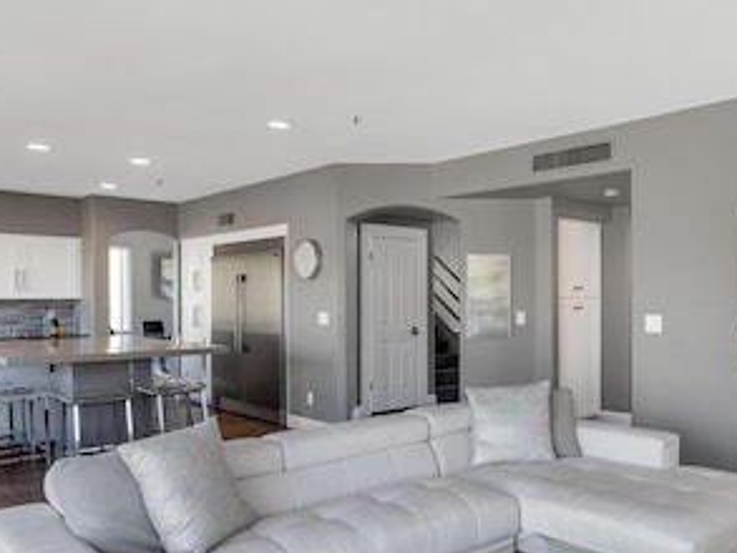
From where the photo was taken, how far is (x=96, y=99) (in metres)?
4.99

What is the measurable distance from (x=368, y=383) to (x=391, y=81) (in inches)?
134

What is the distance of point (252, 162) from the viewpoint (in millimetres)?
6920

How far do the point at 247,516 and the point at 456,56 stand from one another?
259 cm

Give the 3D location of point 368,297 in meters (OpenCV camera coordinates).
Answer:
(0.04, 0.23, 7.01)

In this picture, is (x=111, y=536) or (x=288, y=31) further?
(x=288, y=31)

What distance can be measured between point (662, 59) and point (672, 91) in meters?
0.63

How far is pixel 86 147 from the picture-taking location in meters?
6.44

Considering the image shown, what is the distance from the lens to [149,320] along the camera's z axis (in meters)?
10.3

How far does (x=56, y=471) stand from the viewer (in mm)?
2657

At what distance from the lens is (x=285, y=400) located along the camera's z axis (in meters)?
7.52

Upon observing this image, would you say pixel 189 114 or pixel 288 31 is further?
pixel 189 114

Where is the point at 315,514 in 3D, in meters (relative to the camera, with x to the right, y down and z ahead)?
(-0.21, 1.01, 2.94)

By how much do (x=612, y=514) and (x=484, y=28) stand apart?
2.37 m

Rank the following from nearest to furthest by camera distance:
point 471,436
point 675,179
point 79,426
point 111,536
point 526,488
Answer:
point 111,536 < point 526,488 < point 471,436 < point 675,179 < point 79,426

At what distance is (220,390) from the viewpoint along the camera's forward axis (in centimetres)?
889

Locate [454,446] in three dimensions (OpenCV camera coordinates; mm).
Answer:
(482, 942, 3767)

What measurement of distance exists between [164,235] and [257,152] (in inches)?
144

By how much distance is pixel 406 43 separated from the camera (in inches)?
148

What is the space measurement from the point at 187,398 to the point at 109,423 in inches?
26.3

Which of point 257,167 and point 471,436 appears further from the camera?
point 257,167

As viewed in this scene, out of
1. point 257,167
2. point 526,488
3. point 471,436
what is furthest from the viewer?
point 257,167

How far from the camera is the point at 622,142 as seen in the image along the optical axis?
5015mm
